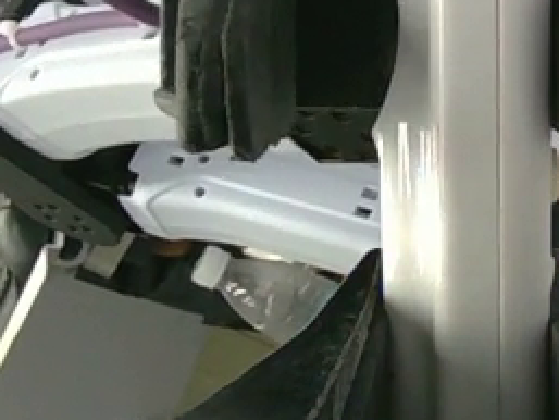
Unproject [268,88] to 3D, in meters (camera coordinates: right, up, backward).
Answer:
(-0.001, 0.015, -0.114)

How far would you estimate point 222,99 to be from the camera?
104mm

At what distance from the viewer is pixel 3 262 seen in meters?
0.845

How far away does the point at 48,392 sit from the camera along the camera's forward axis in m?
2.398

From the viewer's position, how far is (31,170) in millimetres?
490

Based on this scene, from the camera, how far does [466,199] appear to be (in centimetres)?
10.2

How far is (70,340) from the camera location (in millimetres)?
2495

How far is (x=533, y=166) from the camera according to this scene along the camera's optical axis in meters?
0.101

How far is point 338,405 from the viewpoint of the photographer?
3.46 inches

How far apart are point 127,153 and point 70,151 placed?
0.033 metres

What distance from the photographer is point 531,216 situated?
4.03 inches

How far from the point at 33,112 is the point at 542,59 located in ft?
1.251

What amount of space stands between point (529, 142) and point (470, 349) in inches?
0.94

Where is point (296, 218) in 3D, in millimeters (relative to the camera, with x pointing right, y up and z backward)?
(10, -4, -474)

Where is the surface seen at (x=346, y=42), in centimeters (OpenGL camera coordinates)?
(1.2, 3.0, -16.8)

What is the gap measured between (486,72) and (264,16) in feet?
0.091

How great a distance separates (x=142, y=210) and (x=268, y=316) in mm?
303
